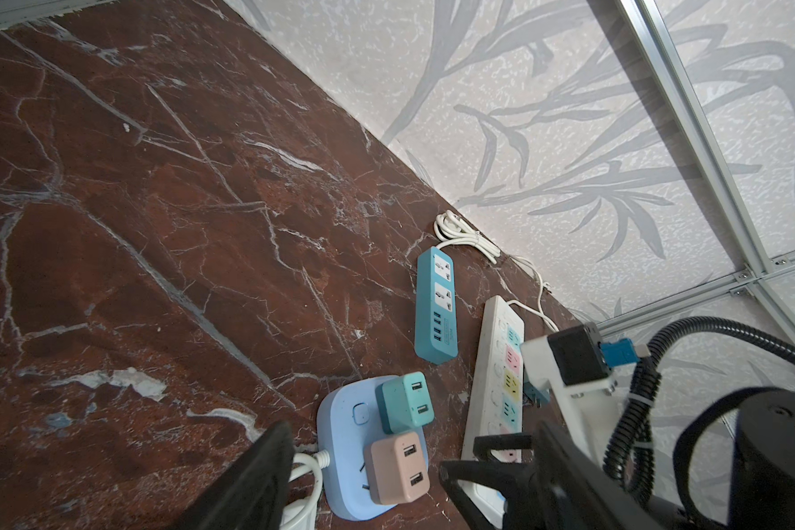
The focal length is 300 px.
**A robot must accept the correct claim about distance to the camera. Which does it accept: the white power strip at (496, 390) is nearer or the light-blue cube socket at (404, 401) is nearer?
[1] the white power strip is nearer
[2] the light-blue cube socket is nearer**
2

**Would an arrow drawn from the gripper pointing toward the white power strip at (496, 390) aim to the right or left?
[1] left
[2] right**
2

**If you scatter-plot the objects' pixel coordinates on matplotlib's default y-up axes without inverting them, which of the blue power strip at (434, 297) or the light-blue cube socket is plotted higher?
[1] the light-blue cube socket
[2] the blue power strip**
1

